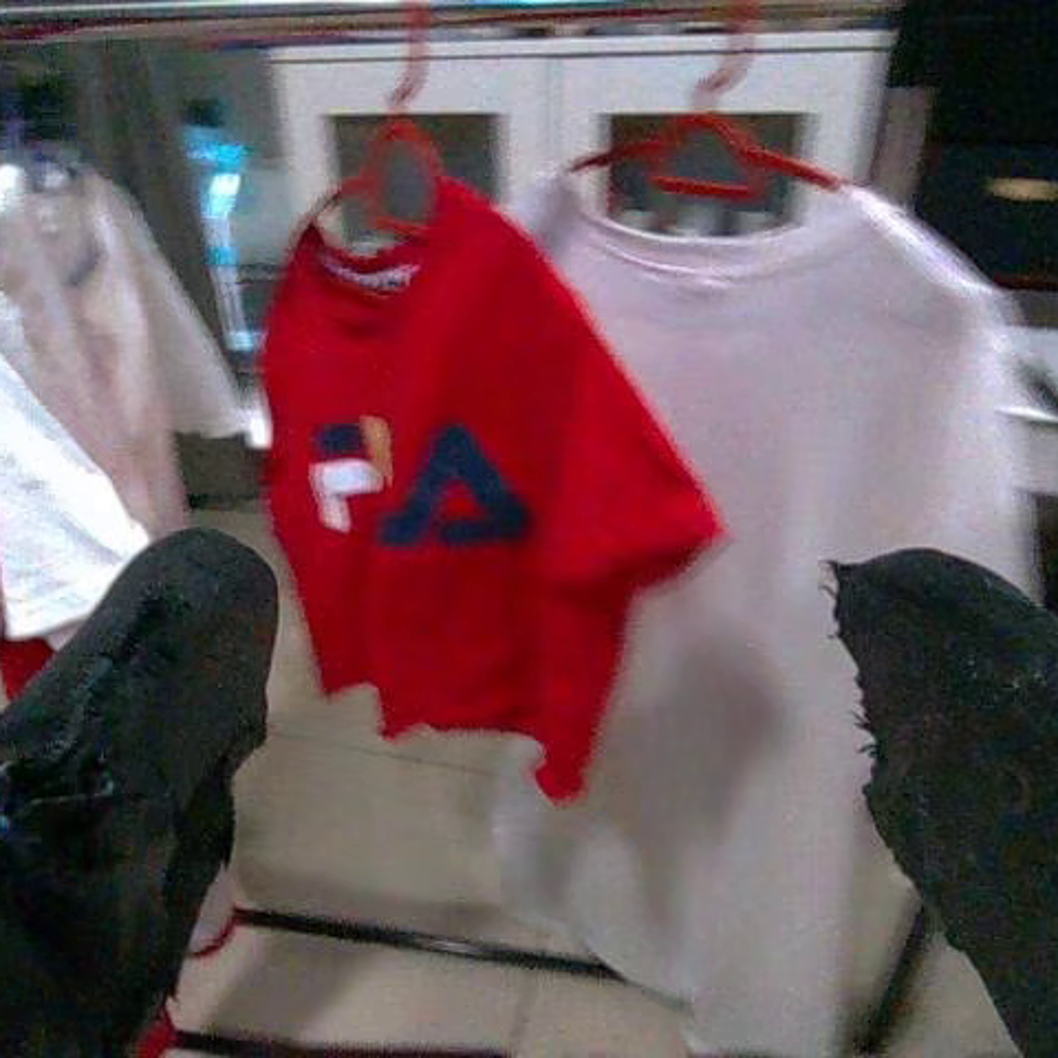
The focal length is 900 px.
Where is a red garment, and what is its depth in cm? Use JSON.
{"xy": [479, 490], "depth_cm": 56.3}
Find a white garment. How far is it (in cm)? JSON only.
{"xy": [821, 364], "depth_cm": 48.0}
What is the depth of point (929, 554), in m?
0.095
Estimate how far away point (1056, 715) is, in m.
0.070
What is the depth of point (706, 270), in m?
0.503
